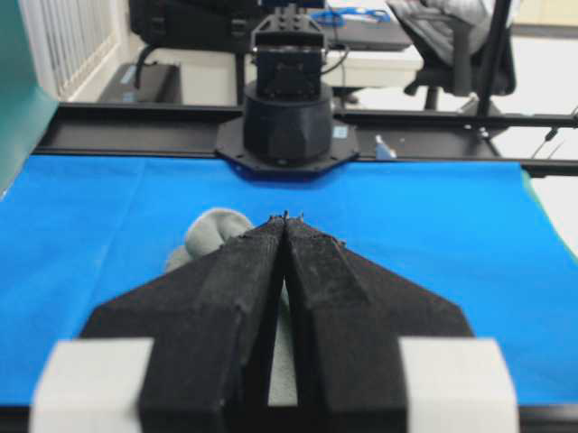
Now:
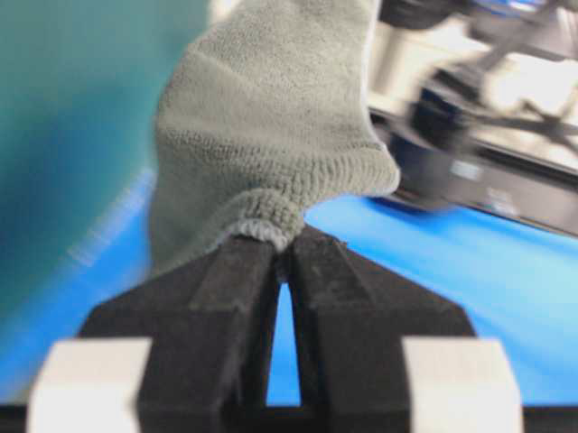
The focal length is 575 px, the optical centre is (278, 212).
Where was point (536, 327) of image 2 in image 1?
[458, 235]
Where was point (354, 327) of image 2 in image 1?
on the gripper
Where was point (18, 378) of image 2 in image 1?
out of view
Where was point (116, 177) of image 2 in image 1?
out of view
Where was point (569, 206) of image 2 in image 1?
[450, 137]
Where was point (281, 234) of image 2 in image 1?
moved
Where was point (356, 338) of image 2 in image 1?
on the gripper
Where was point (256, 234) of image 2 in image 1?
moved
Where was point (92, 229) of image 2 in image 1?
out of view
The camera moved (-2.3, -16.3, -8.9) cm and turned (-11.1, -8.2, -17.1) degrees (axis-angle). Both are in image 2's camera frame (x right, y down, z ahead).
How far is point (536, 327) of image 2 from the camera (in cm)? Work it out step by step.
Match in image 1: (458, 235)
Lens distortion: small
Corrected for the turn = (458, 235) rotated by (11.1, 8.2, 17.1) degrees = (554, 191)
Disparity in y = 191 - 327 = -136 px
Pixels from centre = 191 - 212 = -21 px
Depth = (focal length * move down - pixels from centre * move ahead) / disparity = (575 * (-16.3) - (-21) * (-8.9)) / (-136) = (-9372.5 - 186.9) / (-136) = -9559.4 / (-136) = 70.3 cm
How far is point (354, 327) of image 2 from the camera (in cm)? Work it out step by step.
Match in image 1: it moves with the camera, so can't triangulate
Depth by eye ≈ 9.0 cm
